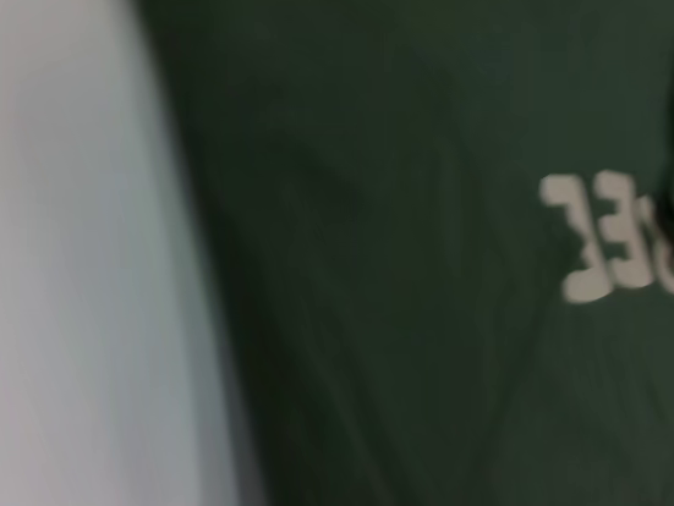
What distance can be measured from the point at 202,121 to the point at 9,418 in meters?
0.093

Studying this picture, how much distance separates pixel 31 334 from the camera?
15.8cm

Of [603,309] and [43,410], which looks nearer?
[43,410]

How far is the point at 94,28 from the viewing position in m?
0.191

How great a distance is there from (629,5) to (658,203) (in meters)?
0.125

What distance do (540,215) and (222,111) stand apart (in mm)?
143

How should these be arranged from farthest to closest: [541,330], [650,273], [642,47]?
1. [642,47]
2. [650,273]
3. [541,330]

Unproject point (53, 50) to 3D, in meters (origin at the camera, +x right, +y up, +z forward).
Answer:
(-0.070, 0.050, 0.184)

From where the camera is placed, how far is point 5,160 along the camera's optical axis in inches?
6.67

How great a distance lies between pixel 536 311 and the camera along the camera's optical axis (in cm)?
27.4

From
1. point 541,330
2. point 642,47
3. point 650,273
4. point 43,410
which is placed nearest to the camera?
point 43,410

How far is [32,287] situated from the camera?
16.2 cm

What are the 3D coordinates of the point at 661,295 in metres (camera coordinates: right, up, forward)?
(0.145, -0.019, 0.340)

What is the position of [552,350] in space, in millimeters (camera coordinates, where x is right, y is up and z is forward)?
(78, -35, 272)

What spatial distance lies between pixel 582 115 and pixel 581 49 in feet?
0.133

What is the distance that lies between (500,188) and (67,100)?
163 mm

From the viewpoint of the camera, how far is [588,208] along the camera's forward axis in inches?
12.59

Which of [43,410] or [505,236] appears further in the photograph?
[505,236]

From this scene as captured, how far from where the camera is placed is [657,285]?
13.41 inches

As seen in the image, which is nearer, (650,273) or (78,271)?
(78,271)

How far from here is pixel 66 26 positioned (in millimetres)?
186

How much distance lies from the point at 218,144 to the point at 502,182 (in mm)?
125

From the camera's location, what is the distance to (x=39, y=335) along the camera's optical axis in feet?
0.524
